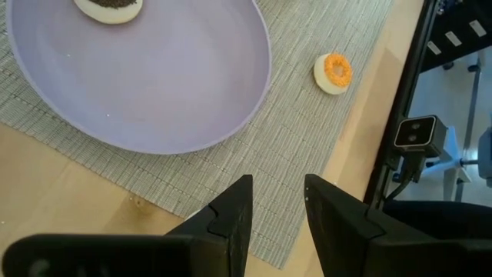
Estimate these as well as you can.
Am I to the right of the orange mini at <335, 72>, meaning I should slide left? no
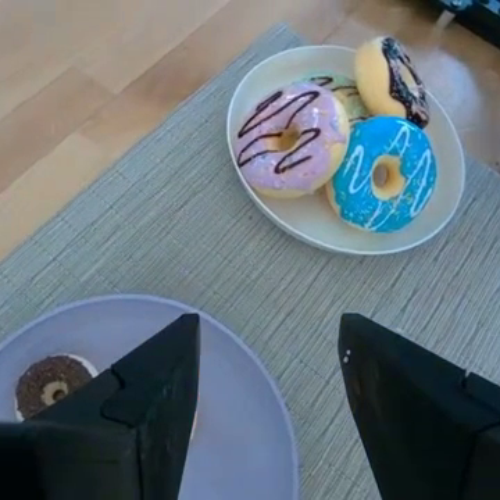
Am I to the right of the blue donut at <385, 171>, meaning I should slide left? no
